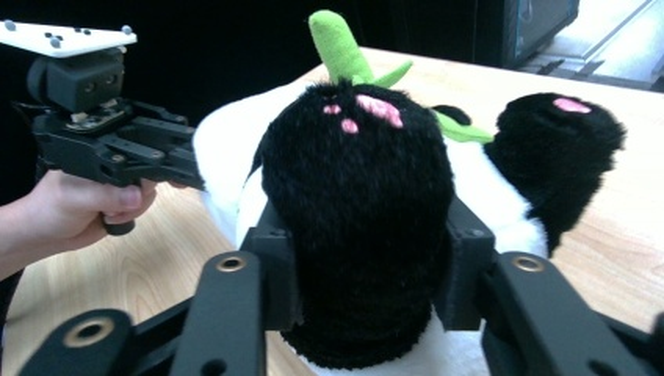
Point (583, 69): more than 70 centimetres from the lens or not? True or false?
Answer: true
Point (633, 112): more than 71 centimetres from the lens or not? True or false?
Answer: false
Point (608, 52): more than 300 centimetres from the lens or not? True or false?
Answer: false
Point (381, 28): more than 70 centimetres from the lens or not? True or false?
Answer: true
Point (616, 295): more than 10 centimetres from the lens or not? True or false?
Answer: true
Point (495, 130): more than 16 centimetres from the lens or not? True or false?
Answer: true
